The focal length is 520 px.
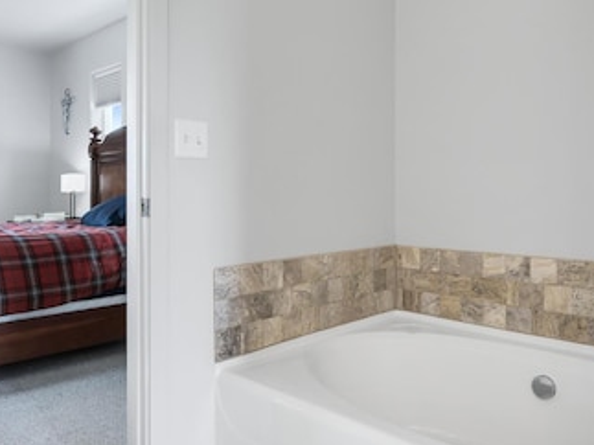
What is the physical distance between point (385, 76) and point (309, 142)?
1.90 ft

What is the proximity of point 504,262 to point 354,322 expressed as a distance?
67 cm

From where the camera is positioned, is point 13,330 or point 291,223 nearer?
point 291,223

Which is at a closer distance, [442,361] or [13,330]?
[442,361]

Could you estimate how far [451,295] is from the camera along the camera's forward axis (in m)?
2.21

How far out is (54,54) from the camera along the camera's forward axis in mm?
5933

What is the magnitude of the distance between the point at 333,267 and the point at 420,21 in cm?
116

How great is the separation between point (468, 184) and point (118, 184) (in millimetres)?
3452

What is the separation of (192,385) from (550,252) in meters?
1.36

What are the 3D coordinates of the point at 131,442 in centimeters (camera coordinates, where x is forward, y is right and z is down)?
(167, -50, 67)

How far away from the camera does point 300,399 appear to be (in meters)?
1.49

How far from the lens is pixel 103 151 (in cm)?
492

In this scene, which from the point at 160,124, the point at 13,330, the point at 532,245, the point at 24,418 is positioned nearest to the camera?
the point at 160,124

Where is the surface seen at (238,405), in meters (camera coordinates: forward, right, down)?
(1.69, -0.18, 0.58)

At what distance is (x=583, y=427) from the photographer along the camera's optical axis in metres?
1.65

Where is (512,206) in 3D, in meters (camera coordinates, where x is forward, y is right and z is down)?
(2.00, 0.85, -0.06)

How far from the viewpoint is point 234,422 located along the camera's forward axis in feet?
5.61

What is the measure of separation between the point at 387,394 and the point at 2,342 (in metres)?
2.12

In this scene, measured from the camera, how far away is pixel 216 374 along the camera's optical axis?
1781mm

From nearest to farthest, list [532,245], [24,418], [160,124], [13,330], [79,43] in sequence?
[160,124] → [532,245] → [24,418] → [13,330] → [79,43]

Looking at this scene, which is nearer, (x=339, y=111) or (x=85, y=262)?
(x=339, y=111)

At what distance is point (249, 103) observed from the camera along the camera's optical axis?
1.82m

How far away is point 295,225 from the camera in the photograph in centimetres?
201
